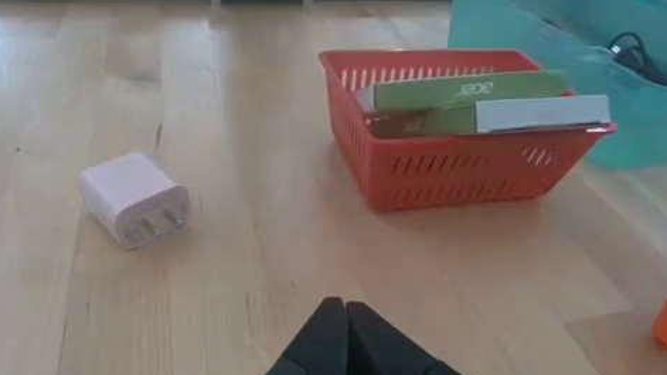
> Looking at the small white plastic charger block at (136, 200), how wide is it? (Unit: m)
I'd say 0.044 meters.
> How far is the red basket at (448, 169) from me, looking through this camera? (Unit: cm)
It's about 25.3 centimeters away.
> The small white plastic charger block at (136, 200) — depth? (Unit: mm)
It's about 226 millimeters away.
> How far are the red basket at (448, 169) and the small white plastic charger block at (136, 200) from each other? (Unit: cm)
It's about 16.5 centimeters.
